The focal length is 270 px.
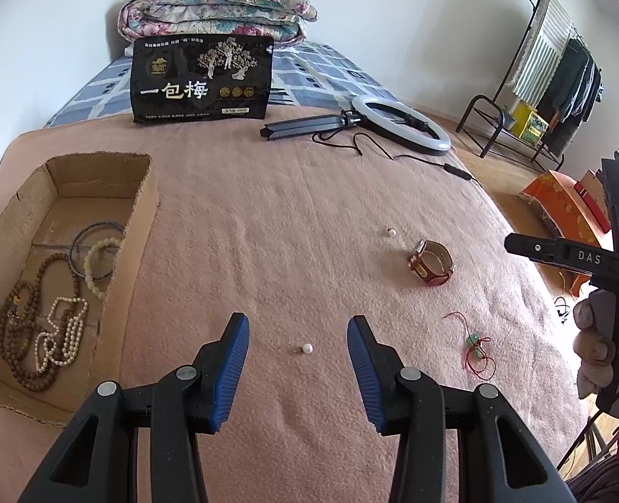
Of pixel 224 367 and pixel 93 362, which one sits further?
pixel 93 362

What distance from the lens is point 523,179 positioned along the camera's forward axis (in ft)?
5.381

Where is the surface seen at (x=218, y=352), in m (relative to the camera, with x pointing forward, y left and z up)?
(0.087, 0.031, -0.035)

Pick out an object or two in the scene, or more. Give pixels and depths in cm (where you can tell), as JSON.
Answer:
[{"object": "cardboard box", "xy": [142, 219], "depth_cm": 21.8}, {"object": "red-strapped watch", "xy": [431, 262], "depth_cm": 31.5}, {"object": "pearl strand", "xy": [75, 344]}, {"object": "small pearl earring", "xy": [306, 348], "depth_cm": 21.8}, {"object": "folded quilt", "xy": [216, 7]}, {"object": "black snack bag", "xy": [203, 83], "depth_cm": 35.9}]

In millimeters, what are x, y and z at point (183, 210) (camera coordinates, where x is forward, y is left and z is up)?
(281, 141, 46)

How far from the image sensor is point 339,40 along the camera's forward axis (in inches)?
49.07

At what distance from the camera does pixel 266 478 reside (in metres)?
0.149

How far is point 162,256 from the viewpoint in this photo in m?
0.240

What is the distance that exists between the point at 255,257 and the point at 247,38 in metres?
0.360

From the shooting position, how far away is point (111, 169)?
23.6 centimetres

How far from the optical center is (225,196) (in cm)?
30.7

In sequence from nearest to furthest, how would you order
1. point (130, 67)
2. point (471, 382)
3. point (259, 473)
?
point (259, 473), point (471, 382), point (130, 67)

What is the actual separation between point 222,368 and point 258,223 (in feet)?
0.743

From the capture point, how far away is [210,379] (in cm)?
7.4

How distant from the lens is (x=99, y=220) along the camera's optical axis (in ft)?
0.779

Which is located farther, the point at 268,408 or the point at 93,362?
the point at 268,408

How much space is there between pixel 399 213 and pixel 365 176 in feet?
0.271

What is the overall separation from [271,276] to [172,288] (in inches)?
3.69
